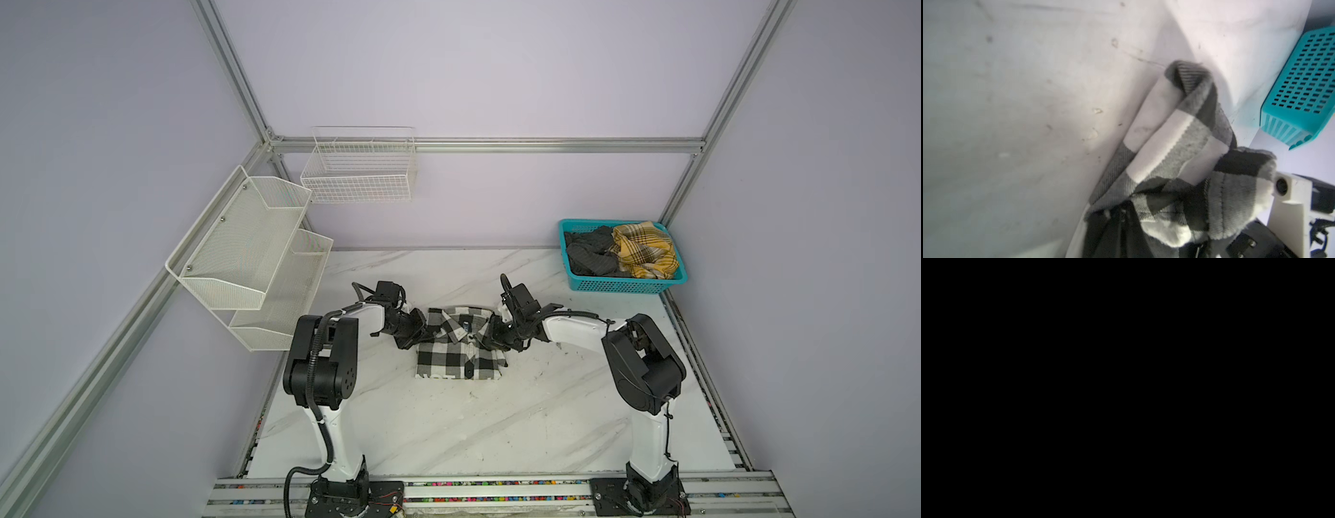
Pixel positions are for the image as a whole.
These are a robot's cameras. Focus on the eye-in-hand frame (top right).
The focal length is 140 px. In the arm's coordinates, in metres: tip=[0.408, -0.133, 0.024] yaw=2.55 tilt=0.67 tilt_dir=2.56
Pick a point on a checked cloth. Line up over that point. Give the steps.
Checked cloth: pixel (1168, 143)
Spot straight below the gripper: (1115, 199)
Error right in the image ≈ 0.012 m
Error up in the image ≈ 0.052 m
Image right, in the arm's axes = (cos(yaw), sin(yaw)) = (cos(2.55), sin(2.55)) = (-0.830, 0.558)
Image up, in the arm's axes = (-sin(yaw), cos(yaw)) = (-0.558, -0.830)
Move = error right · image right + error up · image up = 0.012 · (-0.830, 0.558) + 0.052 · (-0.558, -0.830) = (-0.039, -0.036) m
New position = tip + move = (0.408, -0.133) + (-0.039, -0.036) = (0.369, -0.169) m
Length of the move = √((-0.039)² + (-0.036)²) = 0.053 m
Lined up before the move (within 0.02 m)? 0.053 ≥ 0.02, so no
